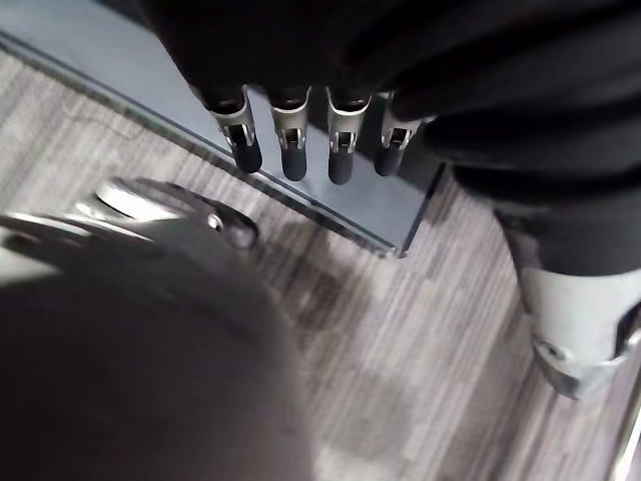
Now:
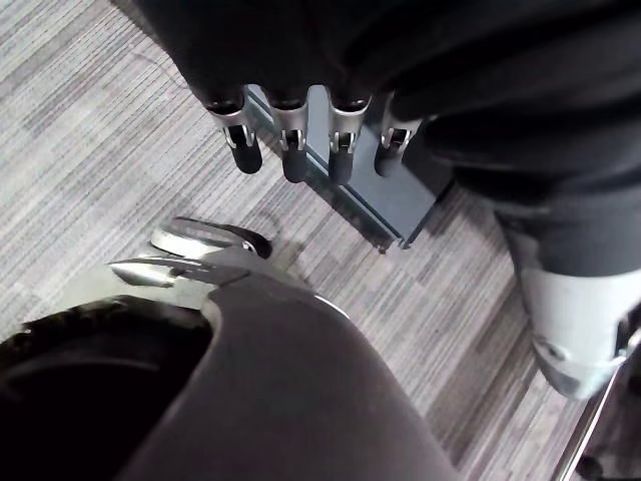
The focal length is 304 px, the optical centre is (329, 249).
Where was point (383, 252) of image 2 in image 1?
[383, 256]
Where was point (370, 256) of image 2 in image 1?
[369, 263]
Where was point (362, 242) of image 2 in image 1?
[357, 251]
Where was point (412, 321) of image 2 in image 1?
[429, 321]
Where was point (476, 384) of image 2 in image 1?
[513, 371]
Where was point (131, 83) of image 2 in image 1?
[76, 147]
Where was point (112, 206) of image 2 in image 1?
hidden
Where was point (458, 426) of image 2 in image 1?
[501, 418]
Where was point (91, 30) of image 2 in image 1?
[23, 102]
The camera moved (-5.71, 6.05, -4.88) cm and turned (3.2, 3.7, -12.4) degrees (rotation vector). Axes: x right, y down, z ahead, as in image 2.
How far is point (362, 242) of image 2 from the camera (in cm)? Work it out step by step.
Same point in image 1: (357, 251)
Lens distortion: small
With the camera's turn undone = (357, 251) rotated by (-3.2, -3.7, 12.4) degrees = (335, 272)
Shift in y = 272 - 242 = 30 px
Pixels from centre = 272 - 249 = 23 px
Depth = (focal length * move down - pixels from centre * move ahead) / shift = (304 * 6.05 - 23 * (-4.88)) / 30 = (1839.2 - (-112.24)) / 30 = 1951.44 / 30 = 65.0 cm
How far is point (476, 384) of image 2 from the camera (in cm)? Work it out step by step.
Same point in image 1: (513, 371)
Lens distortion: small
With the camera's turn undone = (513, 371) rotated by (-3.2, -3.7, 12.4) degrees = (460, 421)
Shift in y = 421 - 384 = 37 px
Pixels from centre = 421 - 249 = 172 px
Depth = (focal length * move down - pixels from centre * move ahead) / shift = (304 * 6.05 - 172 * (-4.88)) / 37 = (1839.2 - (-839.36)) / 37 = 2678.56 / 37 = 72.4 cm
